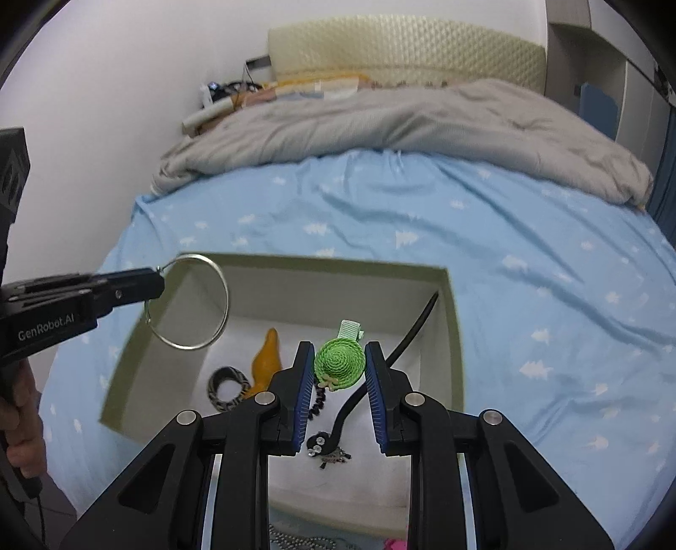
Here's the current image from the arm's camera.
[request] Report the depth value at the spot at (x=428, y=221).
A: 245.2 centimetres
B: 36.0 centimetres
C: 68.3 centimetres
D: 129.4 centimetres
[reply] B
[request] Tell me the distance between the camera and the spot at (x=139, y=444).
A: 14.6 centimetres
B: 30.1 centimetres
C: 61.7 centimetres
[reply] A
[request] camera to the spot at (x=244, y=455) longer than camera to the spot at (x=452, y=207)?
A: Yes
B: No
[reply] B
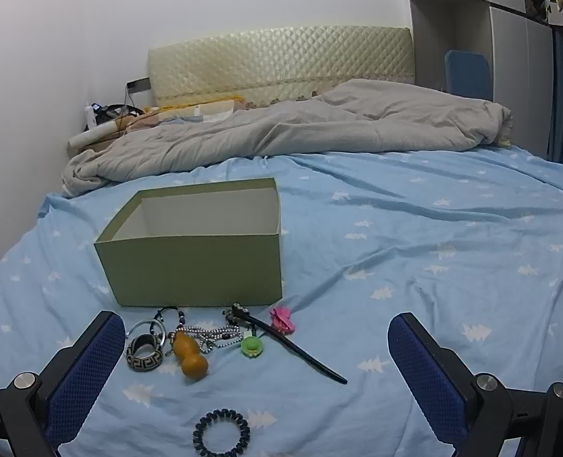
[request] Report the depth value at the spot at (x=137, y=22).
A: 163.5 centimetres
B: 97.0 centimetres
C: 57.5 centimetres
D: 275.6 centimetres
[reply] A
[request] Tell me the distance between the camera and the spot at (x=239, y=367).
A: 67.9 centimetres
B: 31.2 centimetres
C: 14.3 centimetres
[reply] B
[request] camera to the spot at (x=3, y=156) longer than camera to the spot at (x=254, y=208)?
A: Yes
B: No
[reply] A
